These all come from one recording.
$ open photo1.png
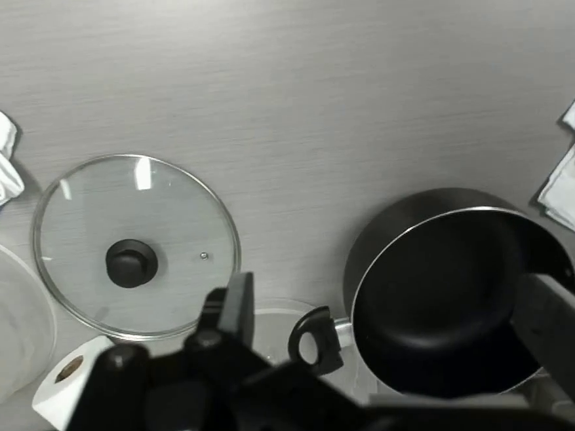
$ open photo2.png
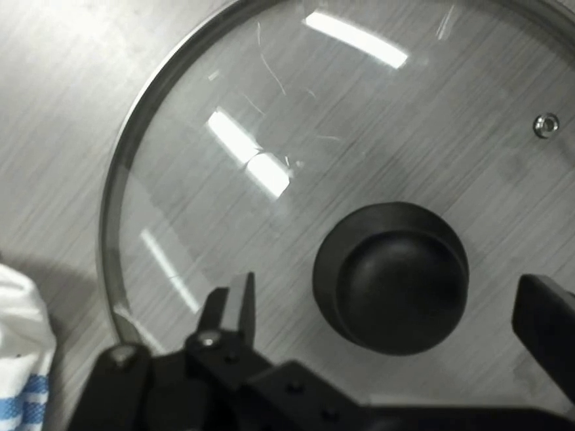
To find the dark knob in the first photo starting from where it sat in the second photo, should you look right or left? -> Left.
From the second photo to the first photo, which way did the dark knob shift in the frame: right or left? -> Left.
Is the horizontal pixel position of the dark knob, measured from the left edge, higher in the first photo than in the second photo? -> No.
